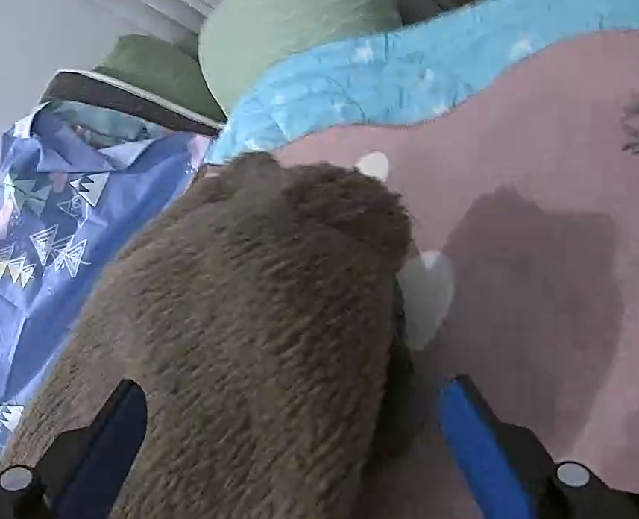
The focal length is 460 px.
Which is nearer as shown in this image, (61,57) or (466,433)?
(466,433)

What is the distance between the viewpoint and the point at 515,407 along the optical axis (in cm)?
19.2

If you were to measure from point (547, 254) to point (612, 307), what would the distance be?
0.048m

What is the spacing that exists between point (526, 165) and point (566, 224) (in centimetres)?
5.2

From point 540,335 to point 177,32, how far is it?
1213 mm

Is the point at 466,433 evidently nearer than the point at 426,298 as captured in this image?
Yes

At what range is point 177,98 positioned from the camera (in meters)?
0.999

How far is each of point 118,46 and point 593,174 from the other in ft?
3.635

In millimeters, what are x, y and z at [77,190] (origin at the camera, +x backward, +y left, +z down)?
(-914, 531, -155)

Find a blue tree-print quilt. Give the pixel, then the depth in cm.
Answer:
(36, 256), 90.0 cm

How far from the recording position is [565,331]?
19.1cm

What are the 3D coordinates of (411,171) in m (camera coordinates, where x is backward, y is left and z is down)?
(-0.321, -0.066, -0.062)

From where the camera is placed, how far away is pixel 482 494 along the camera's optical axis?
8.7 cm

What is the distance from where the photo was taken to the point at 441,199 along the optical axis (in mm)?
288

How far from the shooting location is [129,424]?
0.324ft

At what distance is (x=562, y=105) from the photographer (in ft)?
0.815

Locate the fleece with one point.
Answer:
(244, 375)

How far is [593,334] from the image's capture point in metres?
0.180
